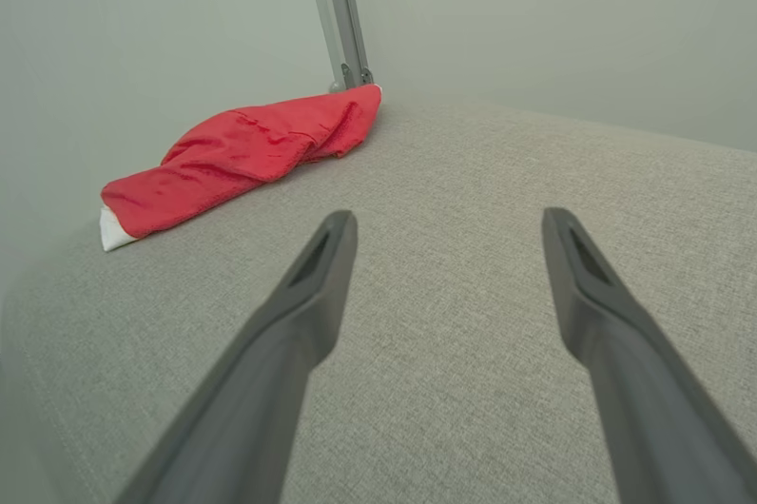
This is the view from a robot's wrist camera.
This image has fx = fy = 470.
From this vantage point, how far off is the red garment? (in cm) The red garment sits about 43.7cm away.
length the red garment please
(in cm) I'd guess 29.4cm.
